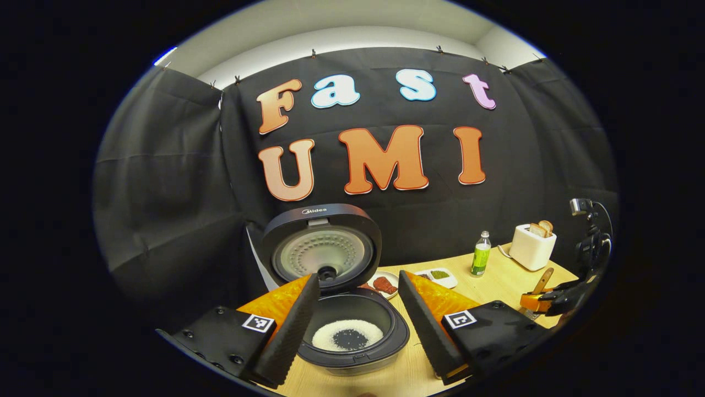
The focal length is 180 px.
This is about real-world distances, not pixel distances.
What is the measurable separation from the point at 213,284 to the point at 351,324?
68.8cm

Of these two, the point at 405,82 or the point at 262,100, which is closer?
the point at 405,82

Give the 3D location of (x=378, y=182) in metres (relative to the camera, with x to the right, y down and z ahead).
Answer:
(0.109, -0.092, 0.695)

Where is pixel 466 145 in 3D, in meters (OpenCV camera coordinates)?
(0.498, -0.280, 0.605)

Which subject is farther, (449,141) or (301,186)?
(301,186)

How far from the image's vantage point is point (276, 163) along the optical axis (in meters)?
0.799

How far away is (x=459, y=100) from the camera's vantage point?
56.6 centimetres

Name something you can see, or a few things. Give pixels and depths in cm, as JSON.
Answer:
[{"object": "rice cooker", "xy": [353, 331], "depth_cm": 32.1}]

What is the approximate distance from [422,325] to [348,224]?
21.1 cm

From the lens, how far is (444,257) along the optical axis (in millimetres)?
703

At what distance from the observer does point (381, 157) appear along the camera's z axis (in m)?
0.674

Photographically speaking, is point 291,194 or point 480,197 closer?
point 480,197

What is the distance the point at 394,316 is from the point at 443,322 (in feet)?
0.860

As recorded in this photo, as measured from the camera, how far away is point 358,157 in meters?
0.695

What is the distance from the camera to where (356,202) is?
2.408 feet

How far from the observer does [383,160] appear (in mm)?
675

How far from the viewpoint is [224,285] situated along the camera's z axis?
623 millimetres

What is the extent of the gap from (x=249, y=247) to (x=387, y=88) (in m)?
1.228
